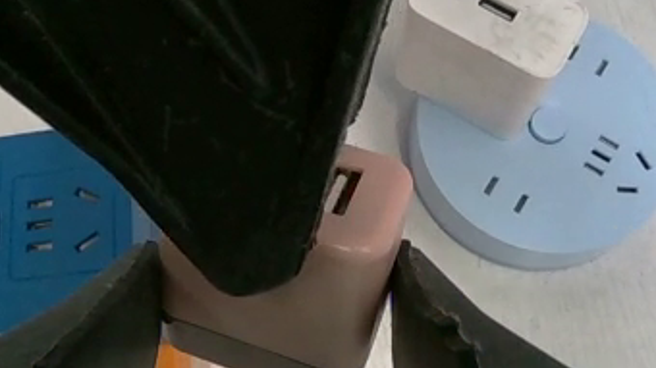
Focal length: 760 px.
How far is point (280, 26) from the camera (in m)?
0.084
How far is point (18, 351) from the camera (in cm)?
9.2
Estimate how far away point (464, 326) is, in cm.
10.1
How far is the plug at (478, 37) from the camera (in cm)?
23.8
